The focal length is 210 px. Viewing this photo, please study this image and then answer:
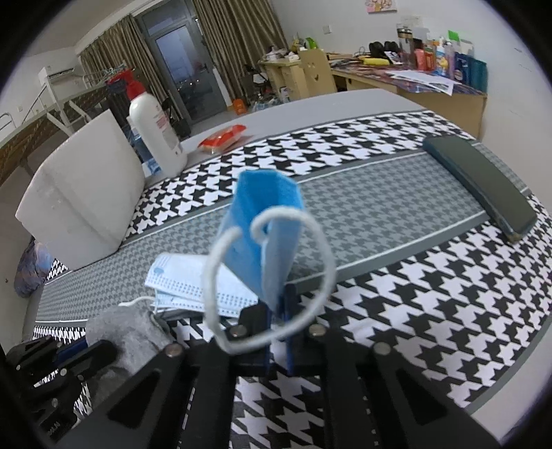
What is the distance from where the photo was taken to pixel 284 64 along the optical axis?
1271mm

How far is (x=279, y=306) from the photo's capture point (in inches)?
4.25

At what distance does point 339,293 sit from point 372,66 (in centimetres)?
96.8

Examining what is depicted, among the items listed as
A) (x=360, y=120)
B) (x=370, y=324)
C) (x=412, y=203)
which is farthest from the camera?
(x=360, y=120)

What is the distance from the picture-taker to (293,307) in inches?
3.74

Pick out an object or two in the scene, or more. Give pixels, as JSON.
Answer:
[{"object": "blue pleated face mask", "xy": [267, 228]}]

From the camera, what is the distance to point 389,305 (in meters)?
0.112

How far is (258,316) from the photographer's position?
9.1 centimetres

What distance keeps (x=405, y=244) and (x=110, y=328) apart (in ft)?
0.733

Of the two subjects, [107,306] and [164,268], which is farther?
[107,306]

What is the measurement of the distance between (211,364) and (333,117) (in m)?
0.350

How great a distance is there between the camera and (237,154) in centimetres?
28.3

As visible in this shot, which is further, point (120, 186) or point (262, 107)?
point (262, 107)

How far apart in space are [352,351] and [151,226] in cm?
25.4

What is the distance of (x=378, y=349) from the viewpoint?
65mm

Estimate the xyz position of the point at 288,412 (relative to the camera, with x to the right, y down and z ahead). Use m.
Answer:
(0.007, 0.100, 0.088)

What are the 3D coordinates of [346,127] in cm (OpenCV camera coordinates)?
(10.1, -15.5, 26.4)

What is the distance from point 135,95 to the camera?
0.660 ft
